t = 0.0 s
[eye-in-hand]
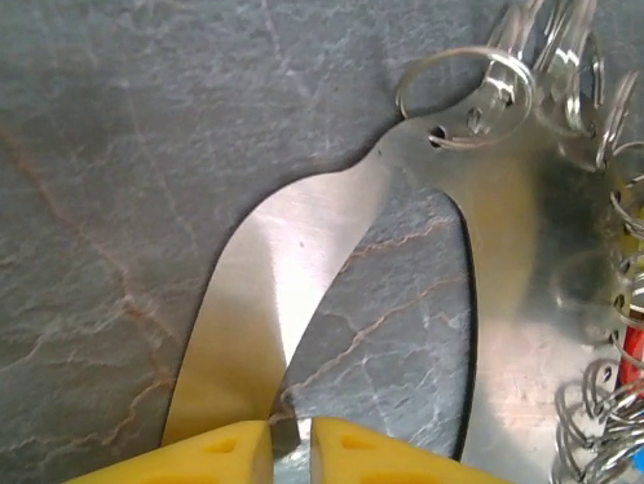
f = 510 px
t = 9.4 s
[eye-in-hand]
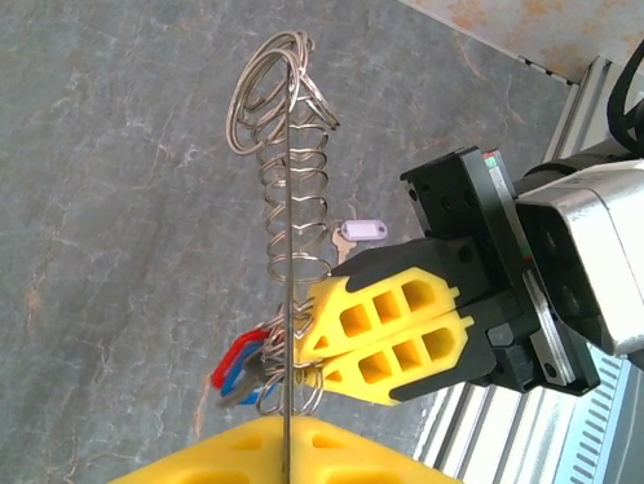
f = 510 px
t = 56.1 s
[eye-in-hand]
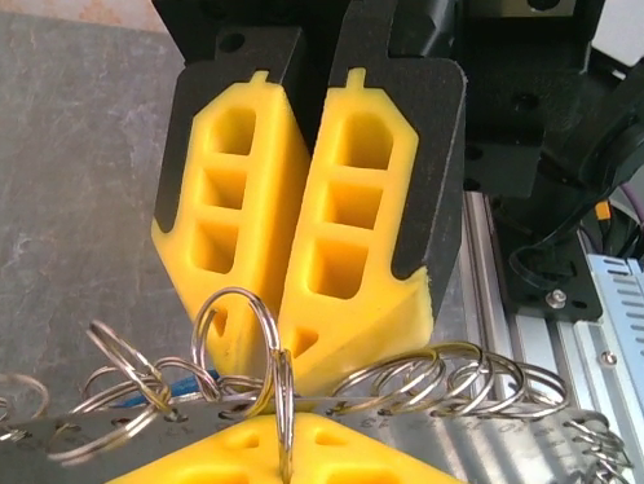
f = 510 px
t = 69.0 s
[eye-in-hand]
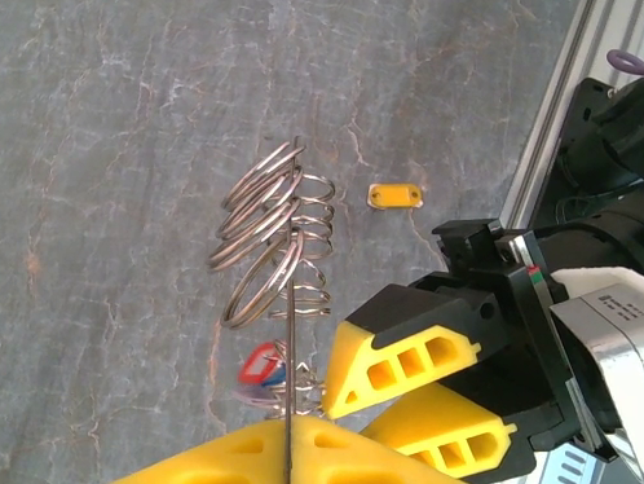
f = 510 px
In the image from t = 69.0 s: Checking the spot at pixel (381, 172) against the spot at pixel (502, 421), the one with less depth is the spot at pixel (502, 421).
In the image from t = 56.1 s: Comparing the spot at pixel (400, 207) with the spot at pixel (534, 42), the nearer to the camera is the spot at pixel (400, 207).
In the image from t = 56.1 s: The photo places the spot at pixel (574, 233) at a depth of 421 millimeters.
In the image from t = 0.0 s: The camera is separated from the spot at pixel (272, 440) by 93 millimeters.
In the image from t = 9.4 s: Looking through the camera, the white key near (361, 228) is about 518 millimeters away.
